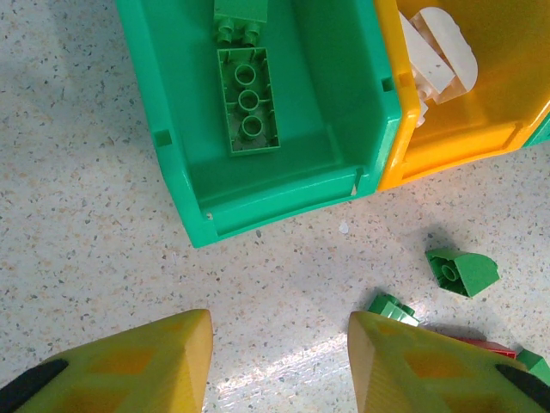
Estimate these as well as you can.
Query: What is the current distance between the fingertips and the green lego at pixel (x=462, y=273)?
a) 12 inches
b) 7 inches
c) 20 inches
Result: b
Query: Please report the left/right offset of the orange-yellow container at pixel (x=516, y=85) from the gripper.
a) right 6 inches
b) left 6 inches
Result: a
Query: Give the depth of the orange-yellow container at pixel (x=516, y=85) relative to the camera.
a) 93 inches
b) 19 inches
c) 9 inches
d) 43 inches
Result: c
